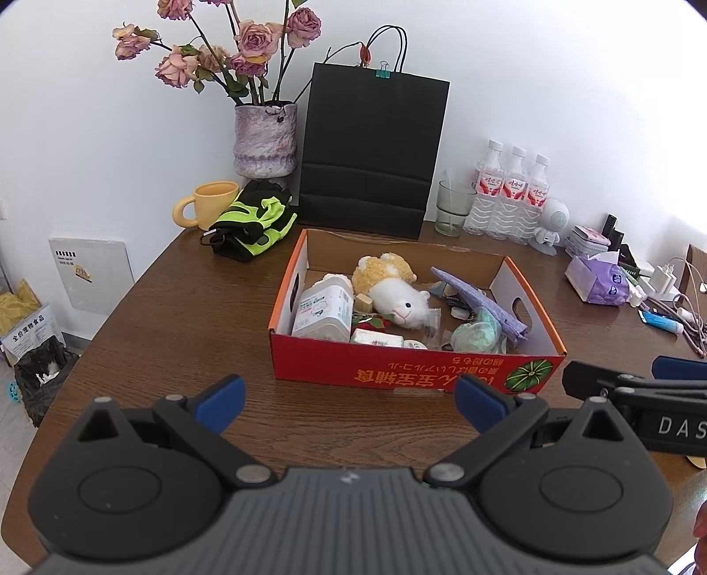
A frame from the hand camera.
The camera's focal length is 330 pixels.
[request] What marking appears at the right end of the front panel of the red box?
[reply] A round green design with dark stripes is printed there.
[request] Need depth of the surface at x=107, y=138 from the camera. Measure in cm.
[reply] Its depth is about 63.8 centimetres.
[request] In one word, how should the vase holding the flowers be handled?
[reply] Carefully
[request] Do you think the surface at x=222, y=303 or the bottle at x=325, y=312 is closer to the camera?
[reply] It looks like the bottle at x=325, y=312 is nearer.
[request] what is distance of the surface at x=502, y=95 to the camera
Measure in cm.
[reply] I'd estimate 57.2 centimetres.
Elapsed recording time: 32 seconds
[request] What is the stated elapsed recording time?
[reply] The stated elapsed recording time is 32 seconds.
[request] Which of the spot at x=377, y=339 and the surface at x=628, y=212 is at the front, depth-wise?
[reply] Pretty sure it's the spot at x=377, y=339.
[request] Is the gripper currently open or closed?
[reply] It is open.
